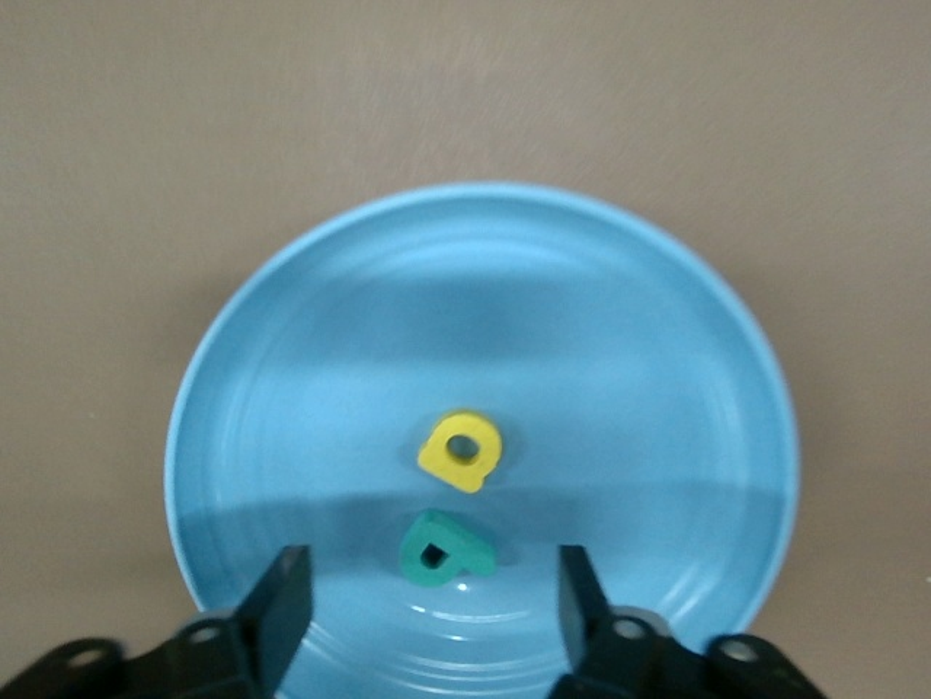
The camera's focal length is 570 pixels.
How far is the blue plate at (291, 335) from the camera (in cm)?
17.2
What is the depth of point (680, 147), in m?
0.176
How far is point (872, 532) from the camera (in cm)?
20.9
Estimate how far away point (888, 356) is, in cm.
19.4
